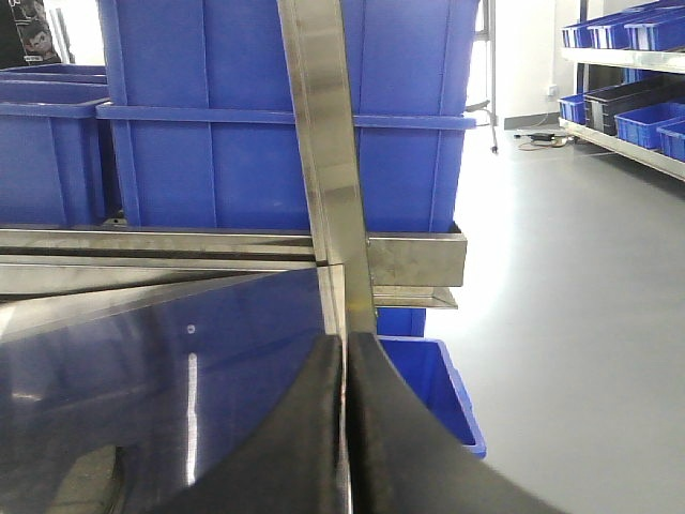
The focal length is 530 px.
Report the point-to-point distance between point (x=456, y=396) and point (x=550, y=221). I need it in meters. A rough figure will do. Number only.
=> 2.21
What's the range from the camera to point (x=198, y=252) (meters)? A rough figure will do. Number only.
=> 0.69
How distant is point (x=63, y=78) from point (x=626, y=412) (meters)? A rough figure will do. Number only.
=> 1.68
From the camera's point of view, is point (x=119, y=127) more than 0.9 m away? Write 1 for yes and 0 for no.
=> 0
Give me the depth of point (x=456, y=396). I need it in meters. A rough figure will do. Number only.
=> 1.07
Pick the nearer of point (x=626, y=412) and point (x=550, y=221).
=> point (x=626, y=412)
